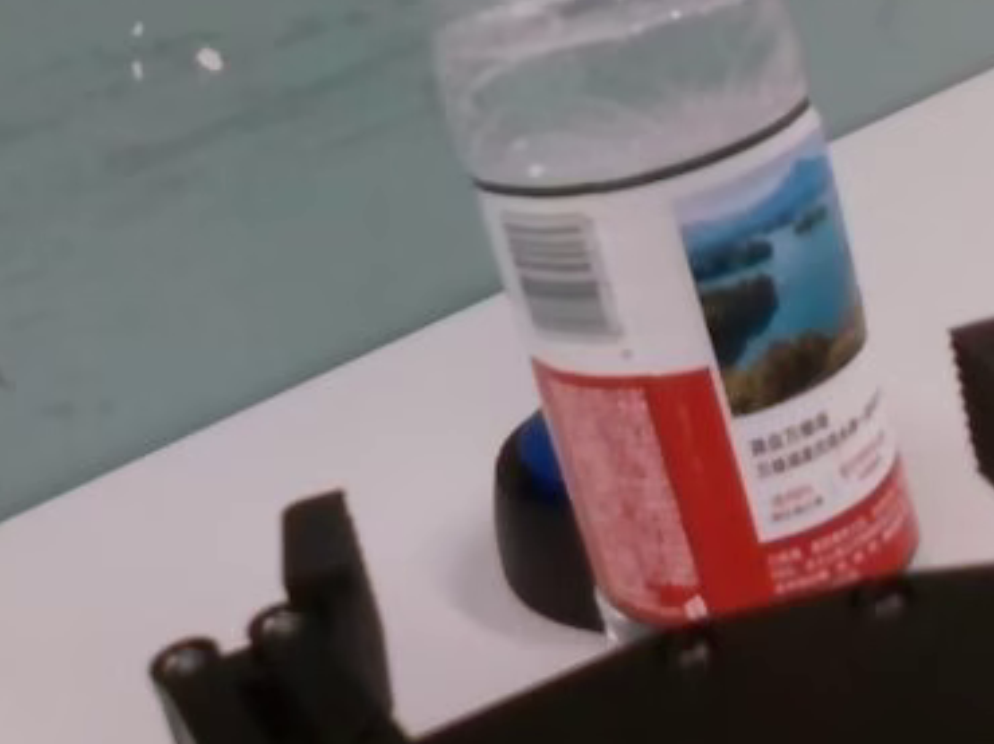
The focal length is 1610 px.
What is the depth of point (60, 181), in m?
0.552
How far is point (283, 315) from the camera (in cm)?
59.1
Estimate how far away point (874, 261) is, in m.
0.560
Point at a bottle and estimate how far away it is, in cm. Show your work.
Position in the image: (640, 146)
Endpoints: (458, 145), (796, 49)
Apparent size = sqrt((796 - 458)^2 + (145 - 49)^2) = 351 px
Actual size: about 6.2 cm
Depth = focal length * actual size / apparent size = 1610 * 6.2 / 351 = 28.4 cm
